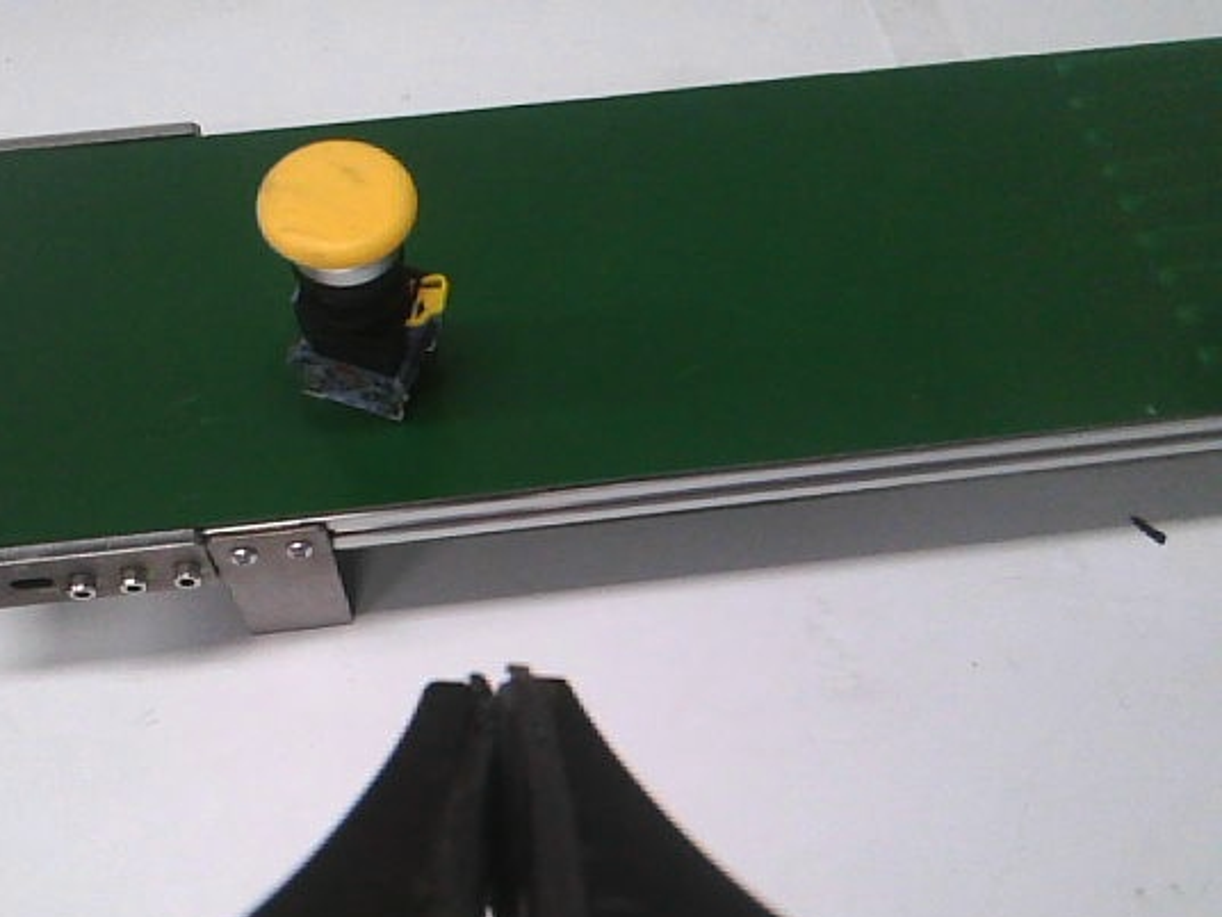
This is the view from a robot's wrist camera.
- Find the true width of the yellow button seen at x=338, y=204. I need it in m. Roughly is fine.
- I'd say 0.04 m.
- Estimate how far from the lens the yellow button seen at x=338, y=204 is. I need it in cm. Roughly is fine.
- Around 27 cm.
